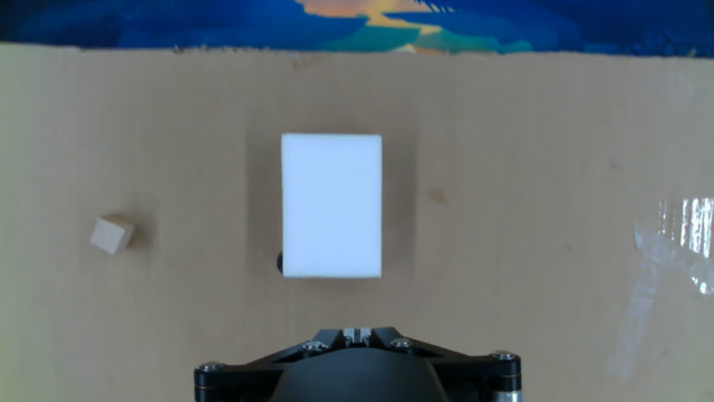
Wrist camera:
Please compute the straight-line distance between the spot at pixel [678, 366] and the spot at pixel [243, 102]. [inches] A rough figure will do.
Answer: 16 in
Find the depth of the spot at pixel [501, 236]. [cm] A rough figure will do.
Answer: 39 cm
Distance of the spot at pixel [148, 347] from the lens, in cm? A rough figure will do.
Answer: 38 cm
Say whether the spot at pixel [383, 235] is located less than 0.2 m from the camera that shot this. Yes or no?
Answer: no
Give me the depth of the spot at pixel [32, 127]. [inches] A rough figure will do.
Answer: 14 in
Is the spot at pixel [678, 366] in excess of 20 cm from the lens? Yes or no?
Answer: yes
